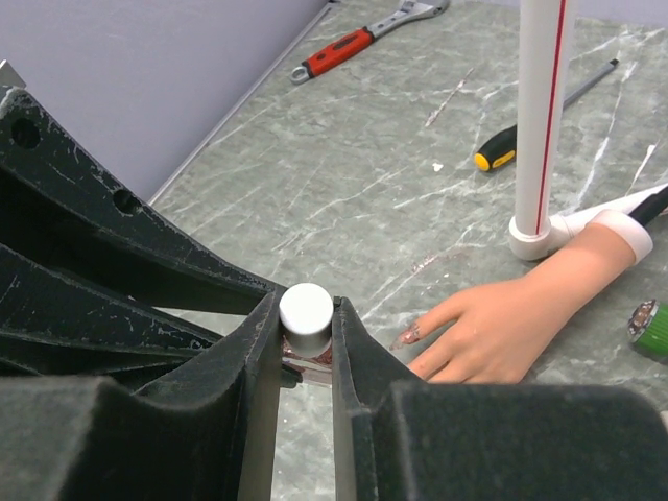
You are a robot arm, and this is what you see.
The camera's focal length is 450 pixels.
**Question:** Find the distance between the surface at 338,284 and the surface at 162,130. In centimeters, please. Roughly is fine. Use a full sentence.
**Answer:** The surface at 162,130 lies at a distance from the surface at 338,284 of about 38 cm.

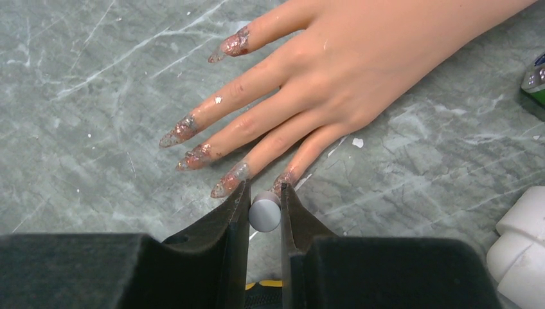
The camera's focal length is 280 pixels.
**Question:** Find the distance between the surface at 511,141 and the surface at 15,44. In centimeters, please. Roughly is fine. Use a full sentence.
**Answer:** The surface at 15,44 lies at a distance from the surface at 511,141 of about 40 cm.

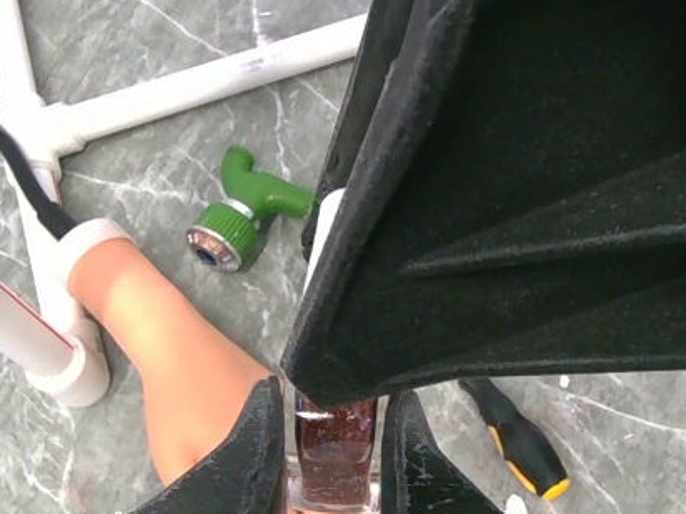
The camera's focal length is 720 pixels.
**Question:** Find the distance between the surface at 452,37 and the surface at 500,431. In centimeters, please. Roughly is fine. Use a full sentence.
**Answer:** The surface at 500,431 lies at a distance from the surface at 452,37 of about 33 cm.

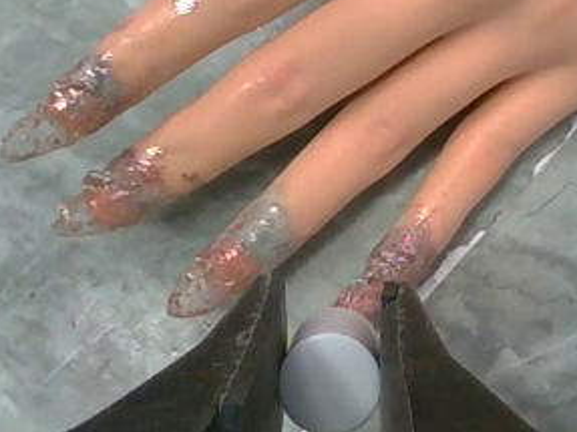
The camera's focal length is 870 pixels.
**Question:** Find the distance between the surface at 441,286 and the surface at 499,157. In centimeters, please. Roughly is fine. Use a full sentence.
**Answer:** The surface at 499,157 lies at a distance from the surface at 441,286 of about 3 cm.

